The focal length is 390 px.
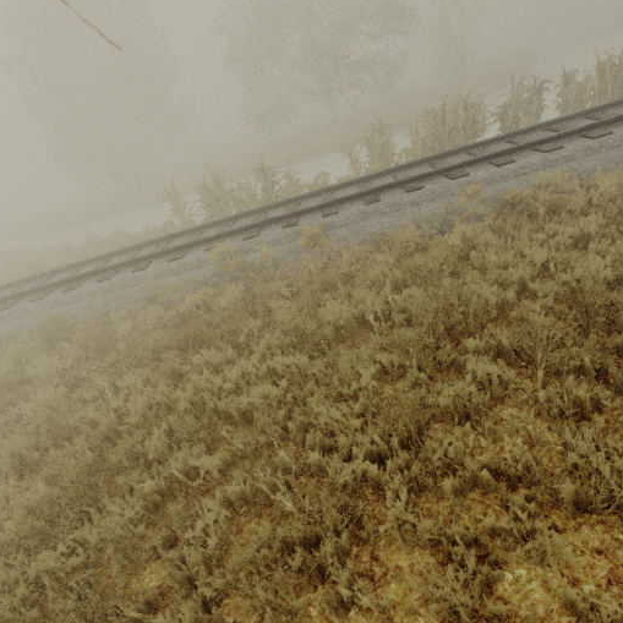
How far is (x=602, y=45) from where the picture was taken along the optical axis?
30.0 metres

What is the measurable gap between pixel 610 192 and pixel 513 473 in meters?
5.56

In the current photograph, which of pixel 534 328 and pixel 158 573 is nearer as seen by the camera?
pixel 158 573

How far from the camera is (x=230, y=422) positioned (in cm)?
501

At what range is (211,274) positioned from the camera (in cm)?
863

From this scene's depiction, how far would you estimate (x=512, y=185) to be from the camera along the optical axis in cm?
785

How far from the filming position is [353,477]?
11.9ft

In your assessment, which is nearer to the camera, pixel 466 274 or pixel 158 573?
pixel 158 573

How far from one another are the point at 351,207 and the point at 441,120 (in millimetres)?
5753

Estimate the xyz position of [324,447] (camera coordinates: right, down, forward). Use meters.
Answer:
(0.14, 1.42, 4.01)

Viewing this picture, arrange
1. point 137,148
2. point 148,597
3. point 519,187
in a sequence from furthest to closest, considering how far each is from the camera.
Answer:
point 137,148 → point 519,187 → point 148,597

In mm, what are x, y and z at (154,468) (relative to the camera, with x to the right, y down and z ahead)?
(-1777, 1791, 4423)

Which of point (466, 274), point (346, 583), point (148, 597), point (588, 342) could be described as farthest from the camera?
point (466, 274)

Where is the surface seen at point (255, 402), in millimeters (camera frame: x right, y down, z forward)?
(-639, 1045, 4457)

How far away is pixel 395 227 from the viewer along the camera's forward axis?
7.90m

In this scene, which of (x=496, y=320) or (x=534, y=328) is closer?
(x=534, y=328)

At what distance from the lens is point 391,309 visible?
5781 millimetres

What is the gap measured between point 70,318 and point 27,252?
1490 centimetres

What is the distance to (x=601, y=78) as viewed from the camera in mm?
11769

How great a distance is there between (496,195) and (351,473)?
6.44 m

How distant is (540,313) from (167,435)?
501cm

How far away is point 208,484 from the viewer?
4075mm
